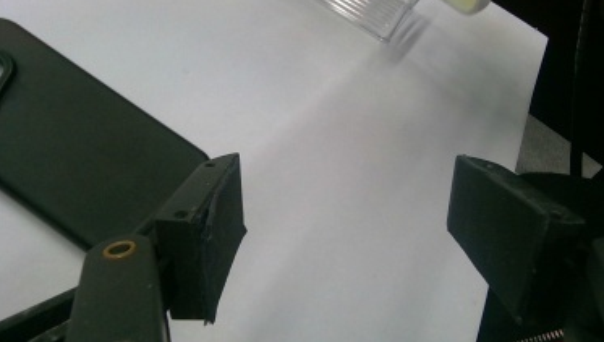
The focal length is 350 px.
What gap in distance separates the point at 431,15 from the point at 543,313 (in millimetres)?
401

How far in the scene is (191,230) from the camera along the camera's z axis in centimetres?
7.2

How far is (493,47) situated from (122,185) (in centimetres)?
41.0

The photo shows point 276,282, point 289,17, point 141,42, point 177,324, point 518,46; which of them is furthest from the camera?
point 518,46

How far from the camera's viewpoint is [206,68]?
255 millimetres

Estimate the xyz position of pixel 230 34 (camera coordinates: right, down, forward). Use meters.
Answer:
(-0.057, -0.108, 0.283)

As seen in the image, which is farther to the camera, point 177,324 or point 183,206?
point 177,324

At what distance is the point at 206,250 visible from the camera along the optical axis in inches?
3.09

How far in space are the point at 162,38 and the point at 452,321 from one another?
0.893 feet

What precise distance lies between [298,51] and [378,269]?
0.19m

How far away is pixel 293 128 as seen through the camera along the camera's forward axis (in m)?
0.25

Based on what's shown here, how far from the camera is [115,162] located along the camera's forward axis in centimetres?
18.6

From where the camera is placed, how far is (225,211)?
9.4 cm

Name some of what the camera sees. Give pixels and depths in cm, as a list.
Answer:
- black case [55, 143]: 18.3 cm

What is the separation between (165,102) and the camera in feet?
0.75

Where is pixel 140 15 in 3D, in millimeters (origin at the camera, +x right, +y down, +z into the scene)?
(-121, -116, 266)

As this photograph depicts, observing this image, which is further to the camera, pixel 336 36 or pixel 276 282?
pixel 336 36

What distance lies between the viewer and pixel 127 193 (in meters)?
0.18
